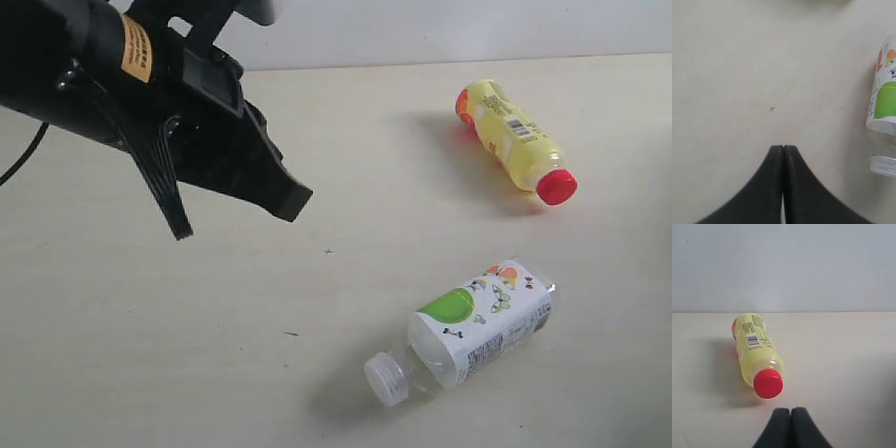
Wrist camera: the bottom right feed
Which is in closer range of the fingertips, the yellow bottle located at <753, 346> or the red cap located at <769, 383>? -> Closer one's the red cap.
